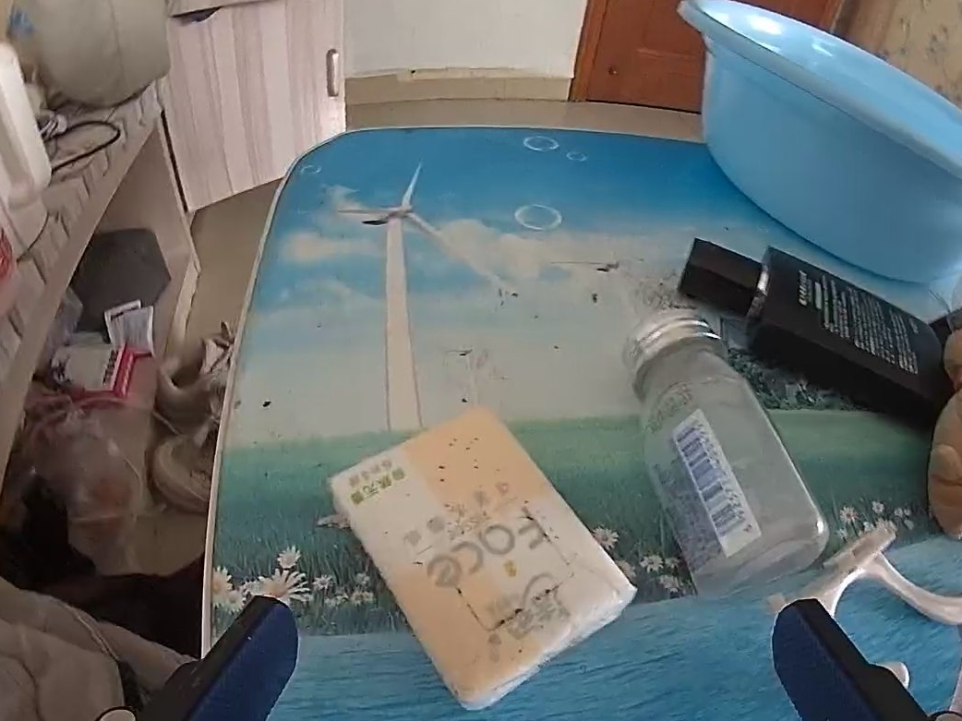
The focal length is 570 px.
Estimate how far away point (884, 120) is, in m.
0.166
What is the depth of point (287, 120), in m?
0.847
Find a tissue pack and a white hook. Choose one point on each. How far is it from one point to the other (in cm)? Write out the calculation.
Tissue pack: at (485, 555), depth ≈ 12.2 cm
White hook: at (891, 582), depth ≈ 14.3 cm
Gap in the image plane ≈ 12.0 cm
Depth gap = 14.3 − 12.2 = 2.1 cm
Straight-line distance = √(gap in the image plane² + depth gap²) = √(12.0² + 2.1²) = 12.2 cm
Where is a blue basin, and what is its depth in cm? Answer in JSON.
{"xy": [854, 135], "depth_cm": 18.9}
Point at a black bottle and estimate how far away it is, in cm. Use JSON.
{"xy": [826, 319], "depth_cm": 19.0}
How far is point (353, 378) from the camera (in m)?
0.175
